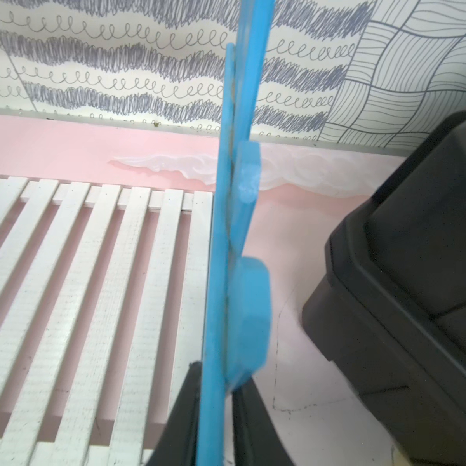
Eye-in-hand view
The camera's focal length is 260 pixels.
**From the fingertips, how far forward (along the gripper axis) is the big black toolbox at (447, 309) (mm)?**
14

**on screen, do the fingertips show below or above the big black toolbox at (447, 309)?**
below

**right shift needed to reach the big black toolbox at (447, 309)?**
yes

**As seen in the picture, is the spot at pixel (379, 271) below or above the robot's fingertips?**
above

